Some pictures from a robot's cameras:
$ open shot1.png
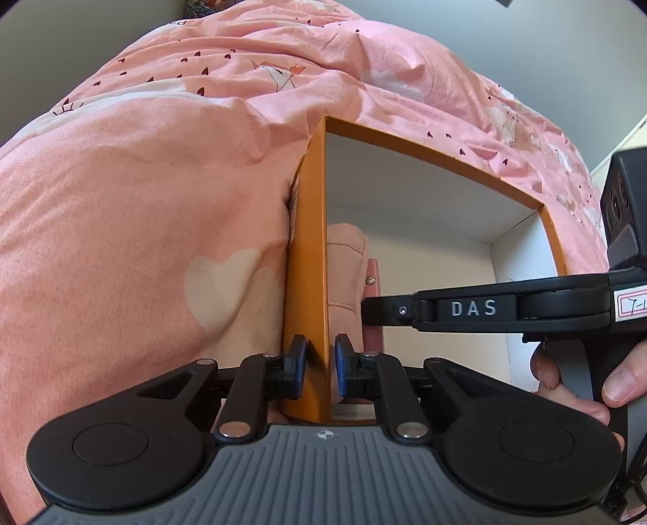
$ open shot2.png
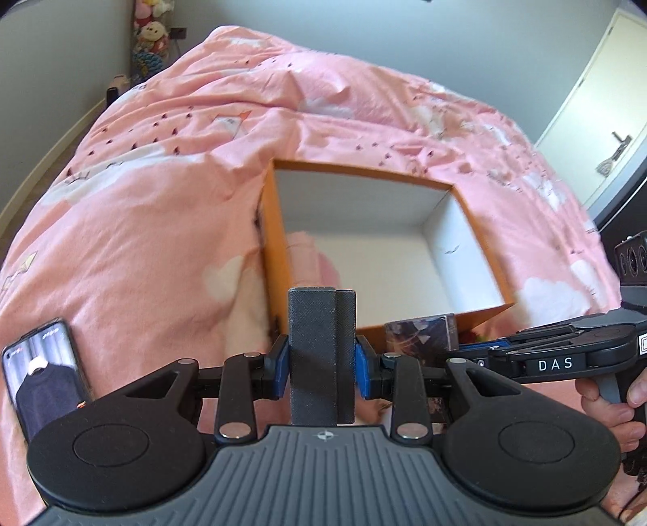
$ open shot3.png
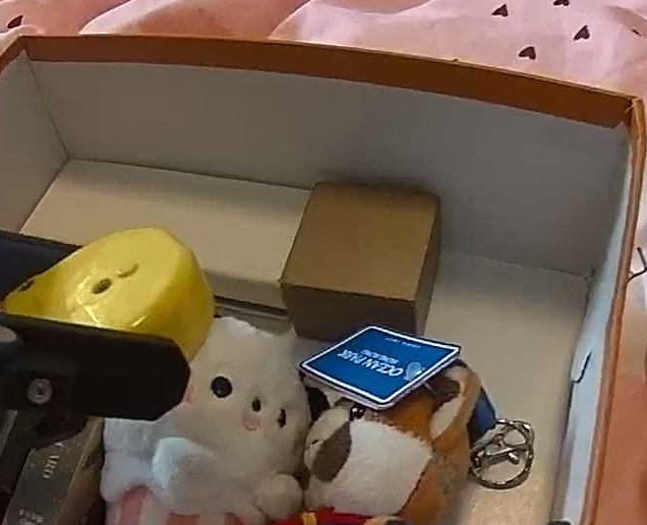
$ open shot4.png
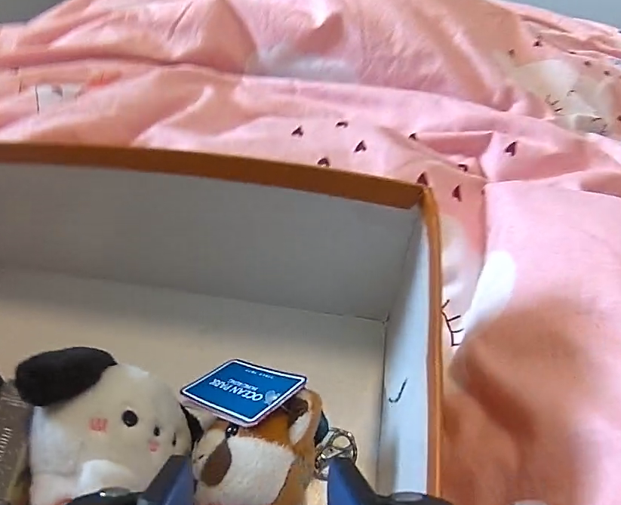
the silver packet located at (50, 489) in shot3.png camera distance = 25.1 cm
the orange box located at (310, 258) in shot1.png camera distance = 18.4 cm
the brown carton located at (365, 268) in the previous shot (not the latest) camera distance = 30.8 cm
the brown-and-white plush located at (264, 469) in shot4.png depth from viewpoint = 22.6 cm
